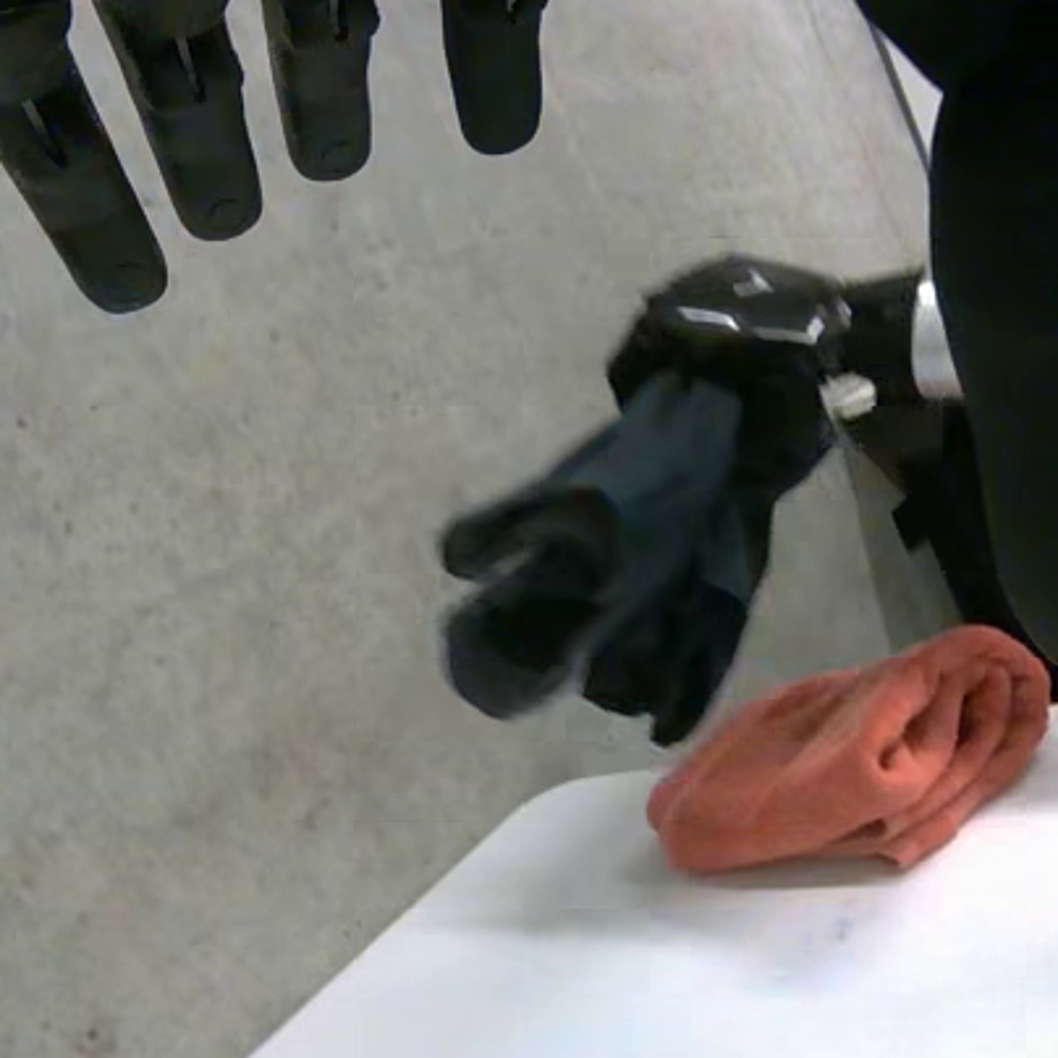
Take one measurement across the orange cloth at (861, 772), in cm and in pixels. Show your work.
Real size ≈ 24.4 cm
Edge pixels: (661, 841), (1047, 708)
Size in the image = √((1047 − 661)² + (841 − 708)²) = 408 px
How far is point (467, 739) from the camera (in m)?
0.905
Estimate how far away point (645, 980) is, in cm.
55.6
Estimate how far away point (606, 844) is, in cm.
75.9
